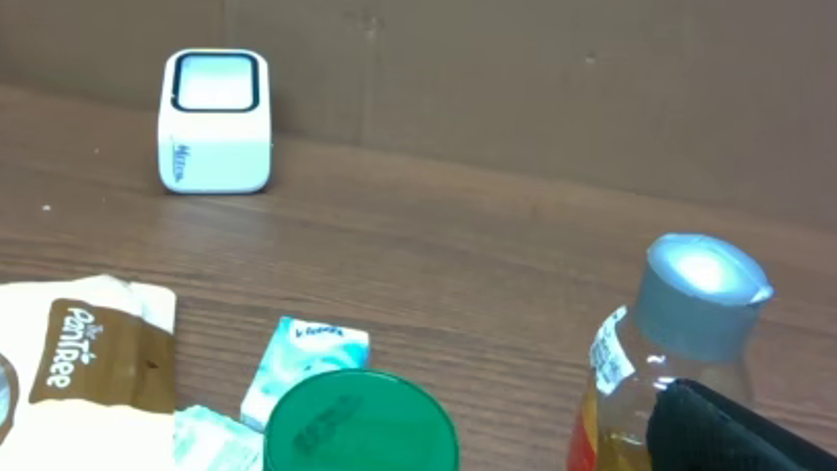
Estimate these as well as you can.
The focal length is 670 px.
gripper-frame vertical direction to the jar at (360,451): down
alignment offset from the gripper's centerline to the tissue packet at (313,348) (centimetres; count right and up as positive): (-1.1, -15.6)
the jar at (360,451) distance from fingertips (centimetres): 13.3
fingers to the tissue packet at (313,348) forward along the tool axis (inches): 7.9
